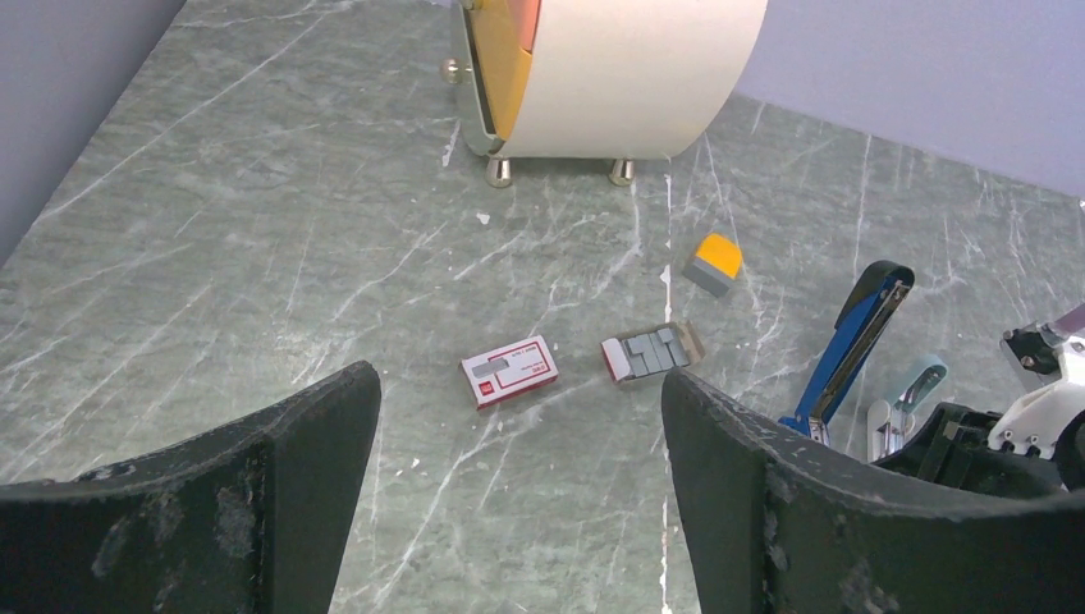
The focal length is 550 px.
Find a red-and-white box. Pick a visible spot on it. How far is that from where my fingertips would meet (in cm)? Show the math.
Where the fingertips would meet: pixel (518, 375), depth ≈ 14.9 cm
Red-and-white box: pixel (507, 371), depth ≈ 42.4 cm
Forward = object depth - fingertip depth = 42.4 - 14.9 = 27.5 cm
Right of the fingertips ≈ -2.0 cm
Down from the fingertips ≈ 2.9 cm
Distance = √(forward² + right² + down²) = √(27.5² + (-2.0)² + 2.9²) = 27.7 cm
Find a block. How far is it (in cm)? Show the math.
Location: (713, 262)
Opposite edges: (700, 287), (730, 242)
Span in pixels = √((730 - 700)² + (287 - 242)²) = 54 px
Actual span ≈ 5.4 cm
Distance from the camera = focal length × actual span / span in pixels = 550 × 5.4 / 54 = 55.0 cm
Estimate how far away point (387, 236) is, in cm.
46.9
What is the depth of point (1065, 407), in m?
0.286
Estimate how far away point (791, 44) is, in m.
0.606
